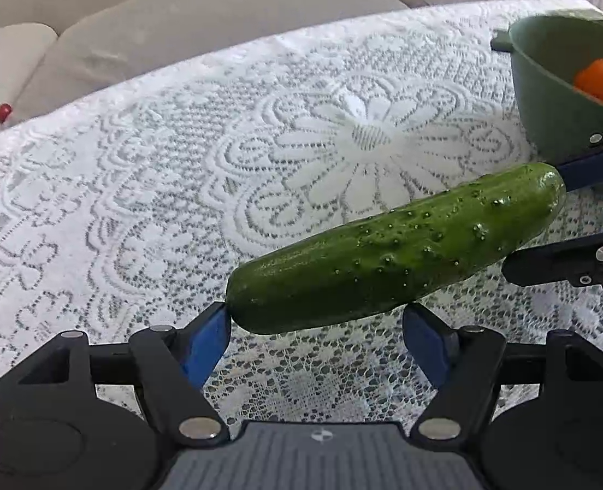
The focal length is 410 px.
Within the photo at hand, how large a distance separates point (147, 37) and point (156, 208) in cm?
44.6

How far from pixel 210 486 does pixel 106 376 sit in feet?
0.17

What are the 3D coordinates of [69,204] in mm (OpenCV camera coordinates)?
(-198, -31, 307)

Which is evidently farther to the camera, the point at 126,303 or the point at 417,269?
the point at 126,303

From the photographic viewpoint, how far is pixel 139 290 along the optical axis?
23.6cm

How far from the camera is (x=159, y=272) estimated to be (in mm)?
245

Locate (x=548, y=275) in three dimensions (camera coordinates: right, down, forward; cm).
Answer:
(9.8, 1.4, 14.1)

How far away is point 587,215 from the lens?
0.22 meters

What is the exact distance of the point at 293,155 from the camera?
304mm

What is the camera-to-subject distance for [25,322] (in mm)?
229

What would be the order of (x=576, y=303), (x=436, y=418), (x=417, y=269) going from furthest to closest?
(x=576, y=303), (x=417, y=269), (x=436, y=418)

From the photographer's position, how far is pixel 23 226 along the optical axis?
297 millimetres

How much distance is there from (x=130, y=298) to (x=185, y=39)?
1.510 feet

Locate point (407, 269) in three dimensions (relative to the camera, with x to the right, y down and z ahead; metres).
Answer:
(0.037, 0.009, 0.141)

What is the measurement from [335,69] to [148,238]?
26.3 cm

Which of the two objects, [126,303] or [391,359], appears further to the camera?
[126,303]

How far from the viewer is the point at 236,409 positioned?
18.3cm

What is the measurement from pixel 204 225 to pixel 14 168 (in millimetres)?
283

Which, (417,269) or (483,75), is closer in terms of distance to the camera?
(417,269)

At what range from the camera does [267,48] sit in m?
0.46

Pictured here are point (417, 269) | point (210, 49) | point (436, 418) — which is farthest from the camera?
point (210, 49)

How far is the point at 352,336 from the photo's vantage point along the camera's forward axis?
0.20 m

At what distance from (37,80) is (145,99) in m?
0.36
